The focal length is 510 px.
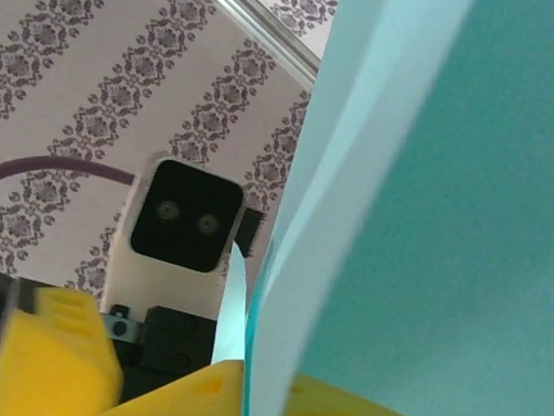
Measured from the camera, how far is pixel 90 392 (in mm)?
121

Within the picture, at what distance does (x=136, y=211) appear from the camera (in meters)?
0.206

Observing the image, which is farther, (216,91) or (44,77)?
(216,91)

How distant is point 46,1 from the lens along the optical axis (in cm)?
69.4

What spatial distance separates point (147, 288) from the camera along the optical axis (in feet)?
0.691

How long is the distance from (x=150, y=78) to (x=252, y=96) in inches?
6.89

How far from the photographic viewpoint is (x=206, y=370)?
85mm

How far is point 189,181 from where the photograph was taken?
21.0 centimetres

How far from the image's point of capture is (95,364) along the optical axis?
0.402 ft

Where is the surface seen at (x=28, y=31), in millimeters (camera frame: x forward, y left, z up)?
(682, 352, 251)

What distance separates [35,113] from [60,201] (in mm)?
130

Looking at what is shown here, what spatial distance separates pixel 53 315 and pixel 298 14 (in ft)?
2.439

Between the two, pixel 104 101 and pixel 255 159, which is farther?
pixel 255 159

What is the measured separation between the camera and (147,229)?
208 millimetres

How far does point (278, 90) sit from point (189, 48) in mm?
168

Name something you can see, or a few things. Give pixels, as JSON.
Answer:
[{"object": "sheet", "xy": [495, 206]}]

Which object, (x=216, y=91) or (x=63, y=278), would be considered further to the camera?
(x=216, y=91)

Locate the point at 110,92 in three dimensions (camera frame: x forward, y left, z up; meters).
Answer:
(0.740, 0.251, 0.174)
